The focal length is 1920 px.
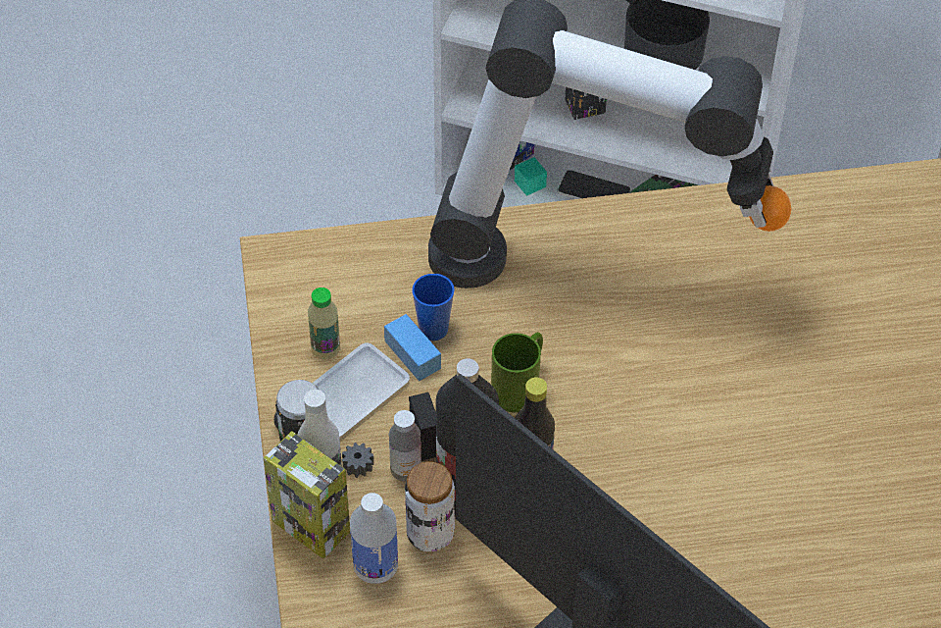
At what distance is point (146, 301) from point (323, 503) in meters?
1.637

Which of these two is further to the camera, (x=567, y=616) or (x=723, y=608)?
(x=567, y=616)

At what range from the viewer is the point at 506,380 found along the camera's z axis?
9.446ft

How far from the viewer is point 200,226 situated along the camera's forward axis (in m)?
4.341

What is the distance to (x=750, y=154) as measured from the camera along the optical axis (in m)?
2.779

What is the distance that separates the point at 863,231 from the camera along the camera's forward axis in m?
3.171

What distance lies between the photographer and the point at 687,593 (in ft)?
7.574

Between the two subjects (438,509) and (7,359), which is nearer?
(438,509)

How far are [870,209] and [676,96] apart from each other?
636mm

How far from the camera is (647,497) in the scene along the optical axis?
9.344 ft

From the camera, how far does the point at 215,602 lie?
3.748 m

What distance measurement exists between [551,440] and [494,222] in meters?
0.421

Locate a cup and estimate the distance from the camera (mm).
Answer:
(433,304), 3025 mm

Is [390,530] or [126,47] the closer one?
[390,530]

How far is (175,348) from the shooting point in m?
4.128

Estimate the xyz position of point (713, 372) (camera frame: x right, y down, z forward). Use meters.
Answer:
(0.378, 0.091, 2.990)

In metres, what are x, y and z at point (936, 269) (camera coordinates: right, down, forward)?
(0.758, -0.073, 3.121)

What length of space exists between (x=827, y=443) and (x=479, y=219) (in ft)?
2.077

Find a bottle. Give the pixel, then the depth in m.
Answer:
[373,540], 2.662 m
